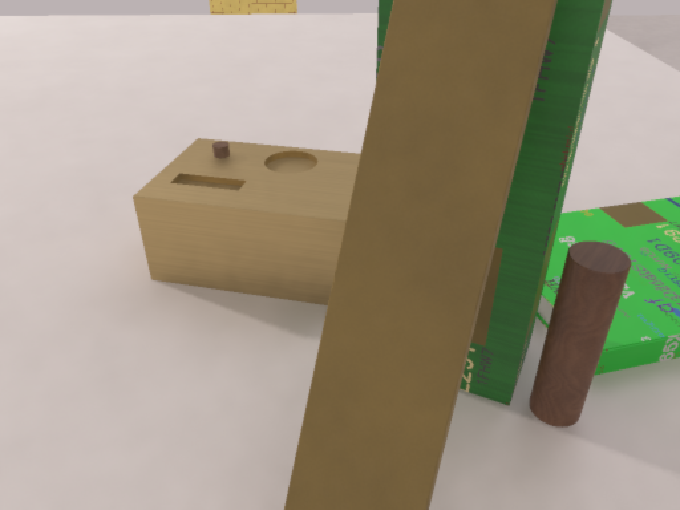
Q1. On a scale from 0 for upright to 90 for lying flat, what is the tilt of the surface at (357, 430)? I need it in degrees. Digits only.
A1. 28

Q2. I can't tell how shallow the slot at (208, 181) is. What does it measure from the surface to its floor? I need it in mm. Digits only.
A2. 4

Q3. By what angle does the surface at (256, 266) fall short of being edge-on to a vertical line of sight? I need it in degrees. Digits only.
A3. 0

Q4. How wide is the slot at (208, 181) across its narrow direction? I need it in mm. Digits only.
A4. 14

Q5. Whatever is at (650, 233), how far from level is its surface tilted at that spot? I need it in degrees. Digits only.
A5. 0

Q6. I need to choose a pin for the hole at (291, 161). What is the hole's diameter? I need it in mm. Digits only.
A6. 35

